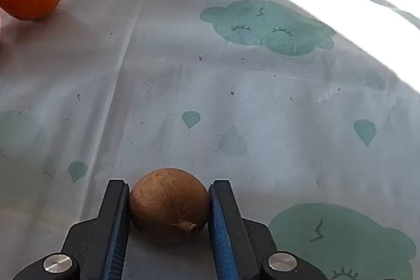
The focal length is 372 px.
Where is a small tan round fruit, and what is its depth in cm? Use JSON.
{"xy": [169, 203], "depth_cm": 10.5}
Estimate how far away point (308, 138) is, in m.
0.144
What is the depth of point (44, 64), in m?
0.171
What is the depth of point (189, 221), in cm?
10.6
